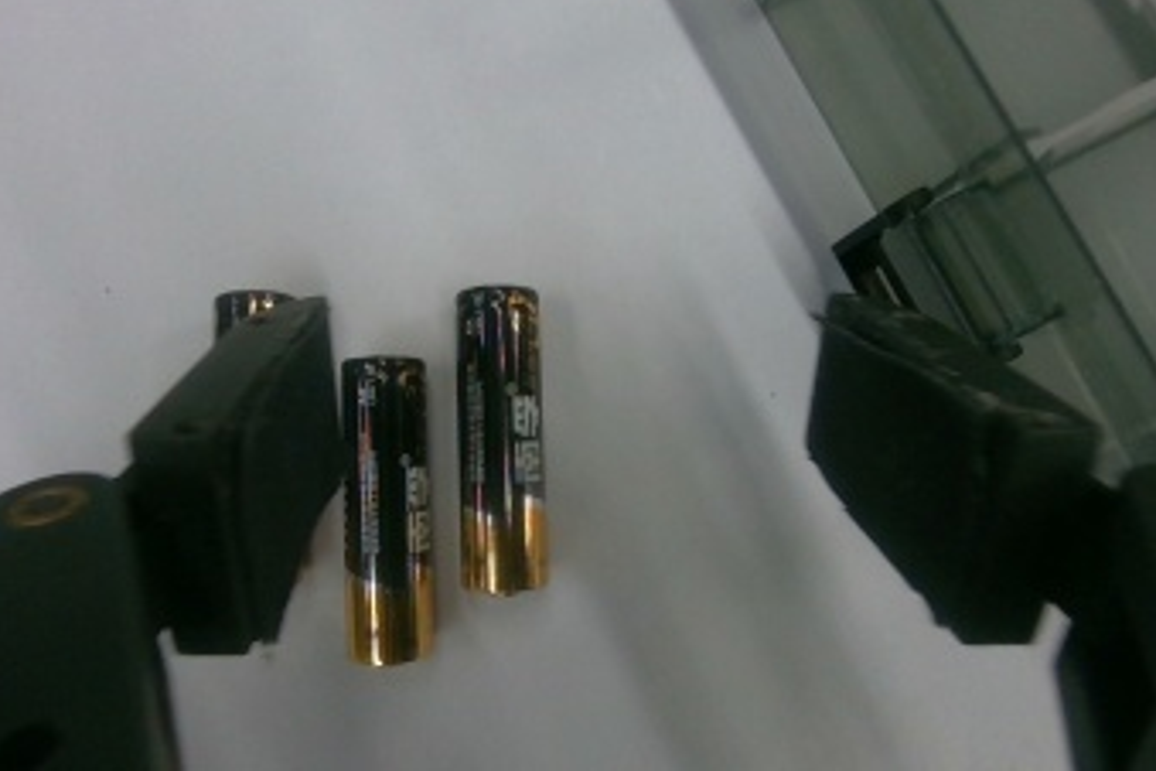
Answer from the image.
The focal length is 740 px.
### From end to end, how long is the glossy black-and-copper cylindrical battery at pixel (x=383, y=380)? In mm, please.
Around 48 millimetres long.

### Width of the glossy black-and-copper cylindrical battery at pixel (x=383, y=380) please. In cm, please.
Around 1.3 centimetres across.

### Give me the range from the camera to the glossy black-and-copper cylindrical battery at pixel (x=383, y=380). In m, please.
0.118 metres.

